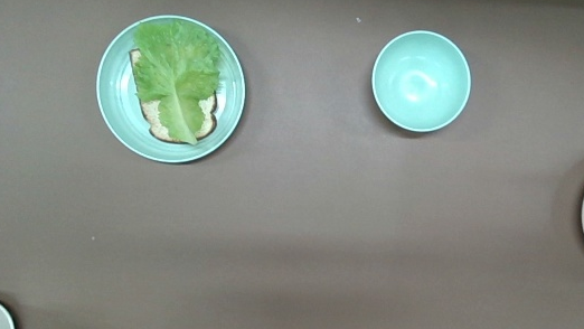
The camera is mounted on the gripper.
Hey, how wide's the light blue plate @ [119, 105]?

7.9 inches

